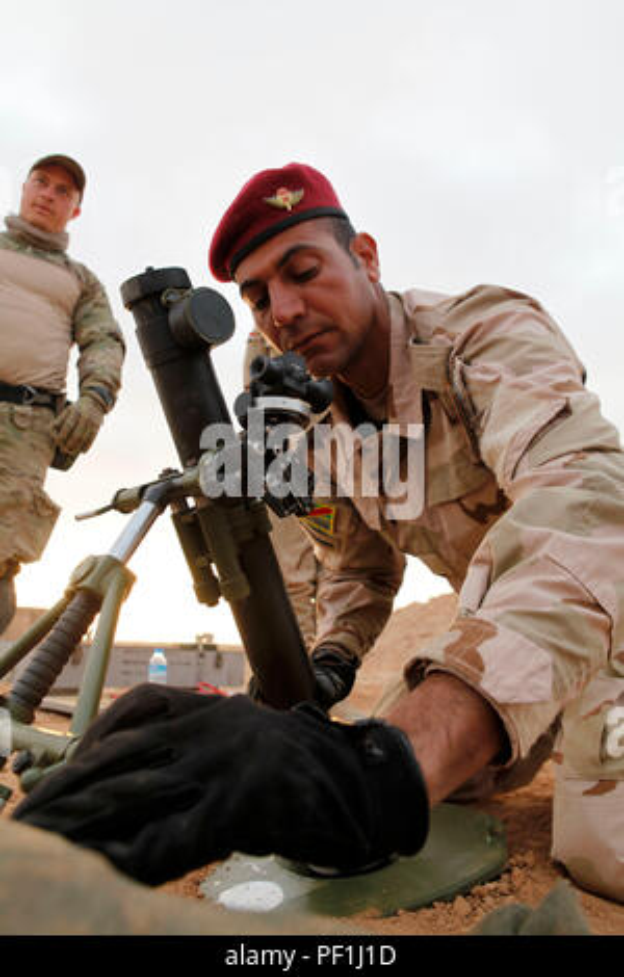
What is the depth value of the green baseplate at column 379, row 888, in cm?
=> 103.1
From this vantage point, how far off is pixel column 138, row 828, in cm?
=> 70.5
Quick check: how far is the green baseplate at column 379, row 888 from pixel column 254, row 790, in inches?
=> 15.0
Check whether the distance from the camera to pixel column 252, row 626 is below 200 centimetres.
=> yes
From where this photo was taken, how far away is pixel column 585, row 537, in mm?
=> 894
